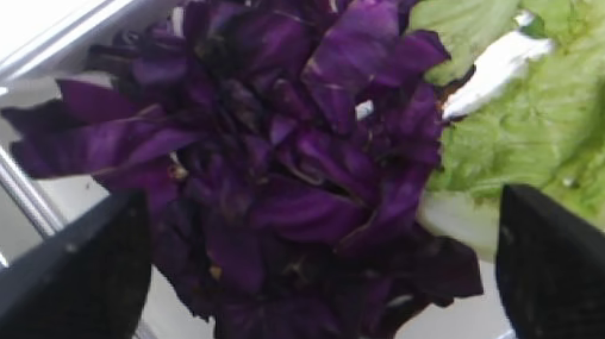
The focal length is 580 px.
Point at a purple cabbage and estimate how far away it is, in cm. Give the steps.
Pixel: (275, 126)
Edge pixels: (169, 20), (406, 320)
Apparent size = √((406 - 169)² + (320 - 20)²) = 382 px
Actual size ≈ 11.2 cm
Distance = focal length × actual size / apparent size = 580 × 11.2 / 382 = 17.0 cm
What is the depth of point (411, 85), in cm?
17.8
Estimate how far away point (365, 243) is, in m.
0.170
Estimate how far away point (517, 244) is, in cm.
9.8
